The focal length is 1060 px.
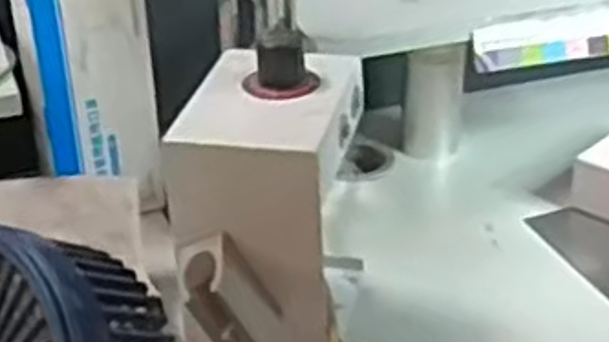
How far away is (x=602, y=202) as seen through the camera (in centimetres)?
77.7

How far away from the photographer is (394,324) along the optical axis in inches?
27.09

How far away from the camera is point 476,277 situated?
2.402 ft

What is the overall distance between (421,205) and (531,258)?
0.436 feet

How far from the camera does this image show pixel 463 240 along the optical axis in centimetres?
78.1

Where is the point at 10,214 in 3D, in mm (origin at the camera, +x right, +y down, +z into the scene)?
(-188, 28, 676)

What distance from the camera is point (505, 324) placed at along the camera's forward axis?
68.6cm

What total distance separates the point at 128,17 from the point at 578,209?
0.359m

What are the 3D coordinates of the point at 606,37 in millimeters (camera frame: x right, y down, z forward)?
(227, -100, 798)

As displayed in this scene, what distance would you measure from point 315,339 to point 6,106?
25.7cm

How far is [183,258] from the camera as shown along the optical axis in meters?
0.586

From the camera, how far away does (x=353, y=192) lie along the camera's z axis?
32.28 inches

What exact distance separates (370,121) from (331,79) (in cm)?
31.7

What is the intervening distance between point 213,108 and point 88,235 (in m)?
0.152

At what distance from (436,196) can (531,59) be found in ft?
0.464

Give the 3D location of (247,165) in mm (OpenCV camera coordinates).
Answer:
(-30, -3, 554)

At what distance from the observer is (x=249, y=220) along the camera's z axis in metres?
0.569

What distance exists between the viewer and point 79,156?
0.754 m

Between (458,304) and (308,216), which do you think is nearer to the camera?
(308,216)
